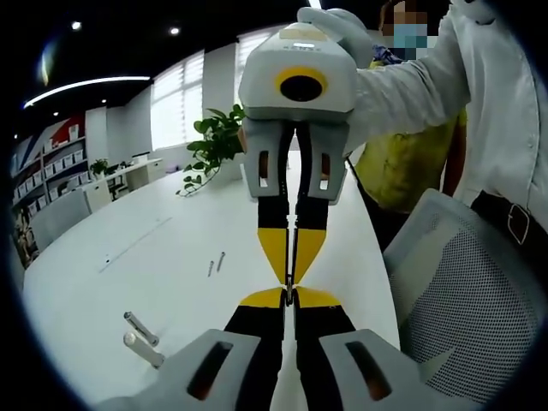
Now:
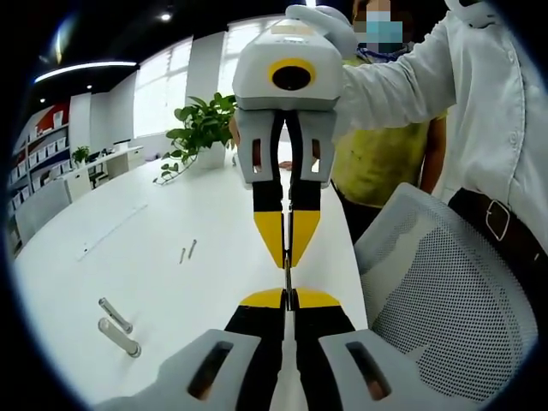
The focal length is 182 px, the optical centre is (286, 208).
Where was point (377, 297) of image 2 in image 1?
[407, 302]
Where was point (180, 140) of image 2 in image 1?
[201, 152]
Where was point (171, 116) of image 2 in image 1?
[191, 129]
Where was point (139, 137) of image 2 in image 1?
[159, 149]
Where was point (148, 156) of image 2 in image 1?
[169, 168]
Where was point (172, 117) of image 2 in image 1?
[192, 130]
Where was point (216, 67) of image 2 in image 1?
[231, 79]
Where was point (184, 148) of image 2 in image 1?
[206, 160]
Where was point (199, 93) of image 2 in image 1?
[216, 105]
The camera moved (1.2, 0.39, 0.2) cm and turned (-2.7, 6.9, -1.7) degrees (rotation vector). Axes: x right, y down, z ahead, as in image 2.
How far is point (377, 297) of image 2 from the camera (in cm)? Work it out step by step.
Match in image 1: (407, 302)
Lens distortion: too large to triangulate
Depth ≈ 24.0 cm
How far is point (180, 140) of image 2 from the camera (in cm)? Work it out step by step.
Match in image 1: (201, 152)
Lens distortion: too large to triangulate
Depth ≈ 64.8 cm
